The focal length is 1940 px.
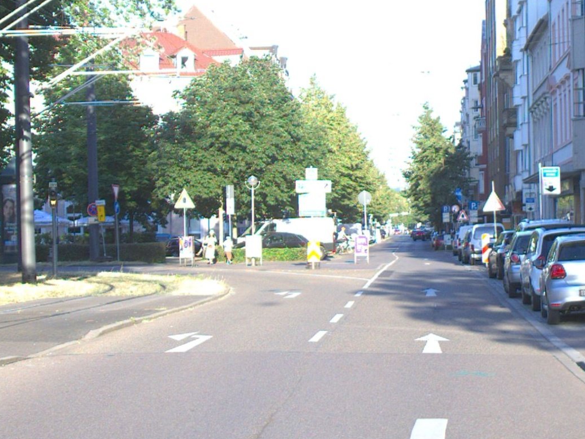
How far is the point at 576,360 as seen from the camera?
2332cm

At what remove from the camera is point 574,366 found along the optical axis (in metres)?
22.3

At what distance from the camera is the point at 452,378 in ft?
67.0

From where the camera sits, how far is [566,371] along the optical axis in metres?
21.2

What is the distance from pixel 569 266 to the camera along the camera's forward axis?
31.3 m

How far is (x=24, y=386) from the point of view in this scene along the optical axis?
19436 mm

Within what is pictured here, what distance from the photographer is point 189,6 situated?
7525 cm
